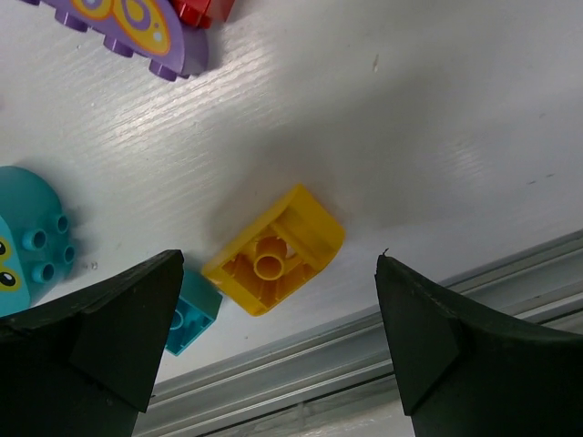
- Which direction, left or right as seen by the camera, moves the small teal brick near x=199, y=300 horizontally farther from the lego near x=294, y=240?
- Left
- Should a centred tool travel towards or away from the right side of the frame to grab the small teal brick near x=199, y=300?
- Away from
